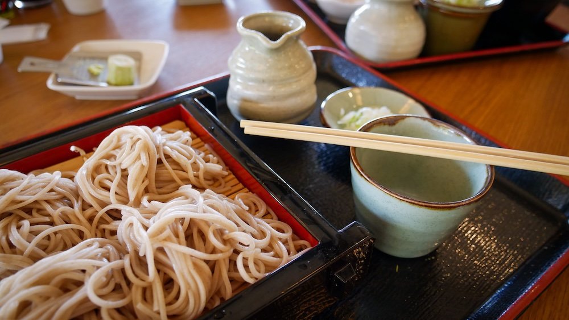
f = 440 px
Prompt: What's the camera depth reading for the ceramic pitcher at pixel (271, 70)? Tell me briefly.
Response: About 32.3 cm.

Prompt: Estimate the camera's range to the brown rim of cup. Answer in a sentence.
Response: The depth is 24.1 cm.

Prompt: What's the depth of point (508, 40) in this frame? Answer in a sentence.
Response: I'd say 50.0 cm.

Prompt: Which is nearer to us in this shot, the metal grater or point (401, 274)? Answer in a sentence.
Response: Point (401, 274) is closer.

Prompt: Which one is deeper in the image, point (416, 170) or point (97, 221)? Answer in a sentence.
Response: Point (416, 170) is farther.

